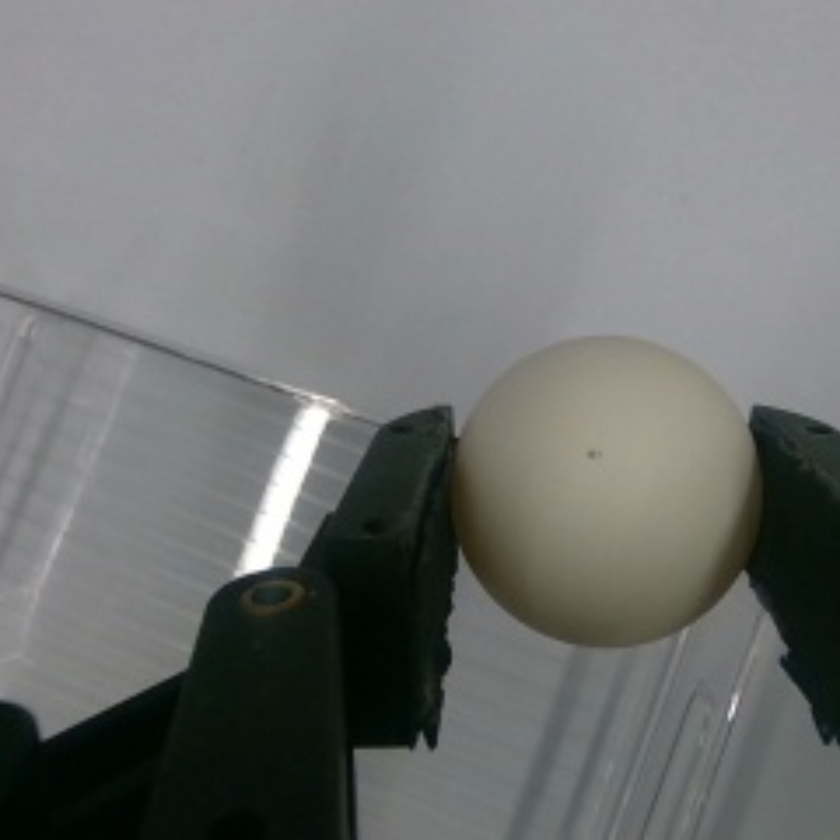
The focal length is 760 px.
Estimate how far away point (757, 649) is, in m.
0.242
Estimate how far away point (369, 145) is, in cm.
26.2
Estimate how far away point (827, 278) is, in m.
0.249
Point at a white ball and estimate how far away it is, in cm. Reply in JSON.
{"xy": [603, 467], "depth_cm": 7.4}
